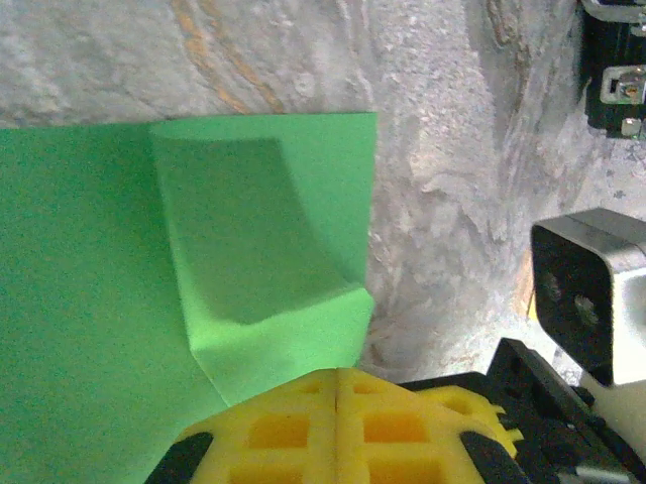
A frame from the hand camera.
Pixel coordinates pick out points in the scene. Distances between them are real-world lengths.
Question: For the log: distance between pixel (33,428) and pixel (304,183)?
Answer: approx. 7.2cm

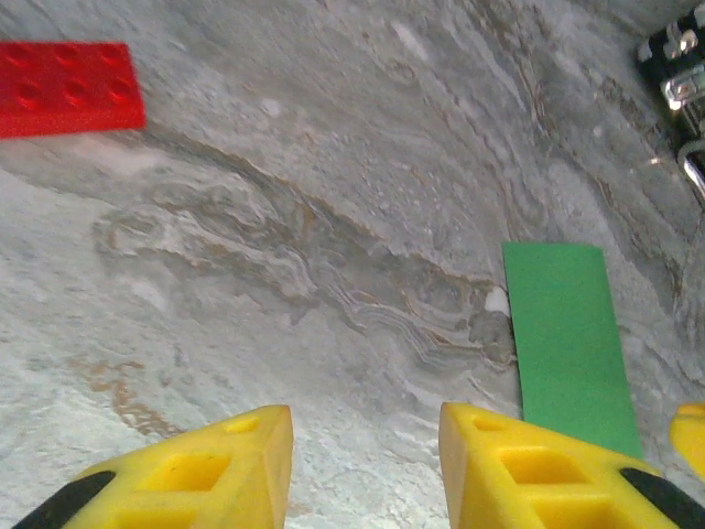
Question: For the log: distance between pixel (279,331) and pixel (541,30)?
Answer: approx. 31.9cm

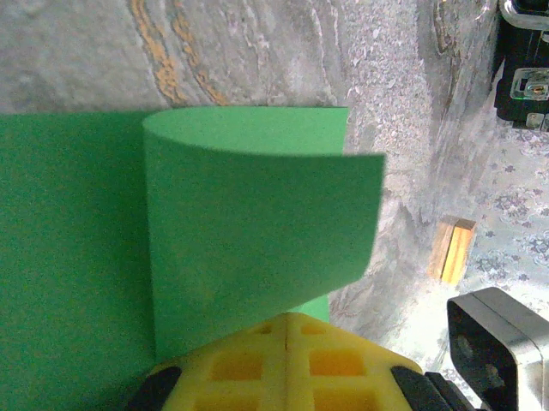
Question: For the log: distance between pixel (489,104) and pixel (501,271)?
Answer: approx. 41.0cm

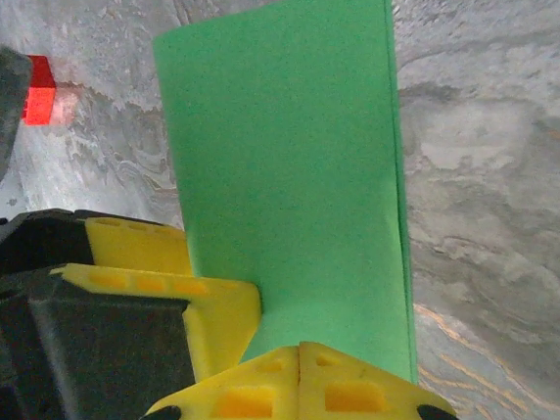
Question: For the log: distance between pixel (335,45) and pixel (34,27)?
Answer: approx. 35.6cm

